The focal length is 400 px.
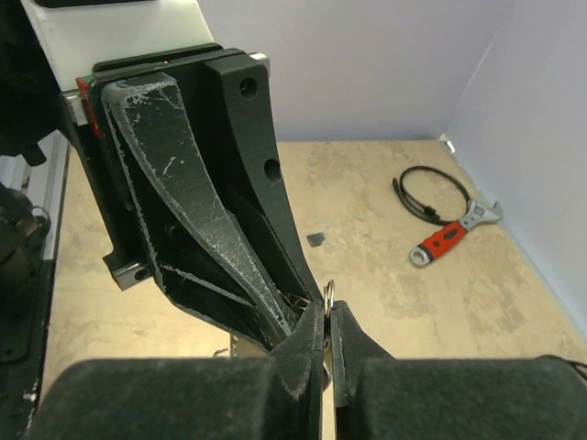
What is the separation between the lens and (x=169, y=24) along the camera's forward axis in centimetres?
14.7

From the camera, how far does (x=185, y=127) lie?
14.0 centimetres

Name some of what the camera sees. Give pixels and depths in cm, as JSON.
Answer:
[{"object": "red-handled wrench", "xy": [443, 240], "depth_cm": 63.7}]

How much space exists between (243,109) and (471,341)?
51.5cm

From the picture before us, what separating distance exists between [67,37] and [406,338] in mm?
500

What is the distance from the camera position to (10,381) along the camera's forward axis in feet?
1.40

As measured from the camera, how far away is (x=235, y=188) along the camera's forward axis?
6.58 inches

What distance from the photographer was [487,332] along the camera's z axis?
54.8 centimetres

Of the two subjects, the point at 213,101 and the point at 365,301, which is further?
the point at 365,301

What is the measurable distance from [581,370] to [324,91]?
2.010ft

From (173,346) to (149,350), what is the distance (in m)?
0.03

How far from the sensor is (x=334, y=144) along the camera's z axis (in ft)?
2.58

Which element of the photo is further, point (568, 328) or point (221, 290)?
point (568, 328)

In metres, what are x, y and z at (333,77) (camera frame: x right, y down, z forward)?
(0.073, -0.258, 0.719)

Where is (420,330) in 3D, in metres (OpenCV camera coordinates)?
(0.177, 0.153, 0.535)

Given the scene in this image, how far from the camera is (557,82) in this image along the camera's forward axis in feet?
2.02

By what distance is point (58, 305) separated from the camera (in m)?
0.49
